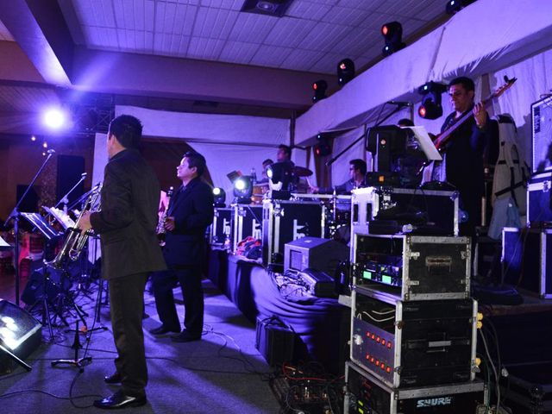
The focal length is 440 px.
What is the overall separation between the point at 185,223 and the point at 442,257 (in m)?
2.39

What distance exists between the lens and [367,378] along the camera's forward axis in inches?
89.0

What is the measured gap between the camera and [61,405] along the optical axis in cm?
251

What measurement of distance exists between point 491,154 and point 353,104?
9.48 ft

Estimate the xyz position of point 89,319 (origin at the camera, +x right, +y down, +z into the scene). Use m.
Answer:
(-1.96, 1.18, 4.60)

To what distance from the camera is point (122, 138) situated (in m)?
2.68

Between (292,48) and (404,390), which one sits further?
(292,48)

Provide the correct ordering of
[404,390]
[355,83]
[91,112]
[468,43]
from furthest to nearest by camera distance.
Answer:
[91,112] → [355,83] → [468,43] → [404,390]

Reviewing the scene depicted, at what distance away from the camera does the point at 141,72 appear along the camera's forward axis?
7852 mm

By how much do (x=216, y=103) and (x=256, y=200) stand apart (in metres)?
3.26

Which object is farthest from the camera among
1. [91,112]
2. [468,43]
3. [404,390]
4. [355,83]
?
[91,112]

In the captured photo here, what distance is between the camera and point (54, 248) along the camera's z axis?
7.11 m

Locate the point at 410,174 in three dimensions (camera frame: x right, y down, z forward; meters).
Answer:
(0.90, -0.21, 2.91)

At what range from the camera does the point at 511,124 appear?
4.29 metres

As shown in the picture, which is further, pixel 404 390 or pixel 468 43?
pixel 468 43

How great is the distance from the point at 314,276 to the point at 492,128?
235cm

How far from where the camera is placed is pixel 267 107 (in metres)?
9.64

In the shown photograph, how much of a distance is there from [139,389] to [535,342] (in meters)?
2.56

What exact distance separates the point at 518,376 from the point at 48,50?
6593 millimetres

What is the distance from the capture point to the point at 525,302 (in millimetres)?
2963

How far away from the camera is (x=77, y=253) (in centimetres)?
368

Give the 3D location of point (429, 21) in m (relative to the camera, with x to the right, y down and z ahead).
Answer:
(2.18, -2.65, 6.24)

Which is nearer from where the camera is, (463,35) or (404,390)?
(404,390)
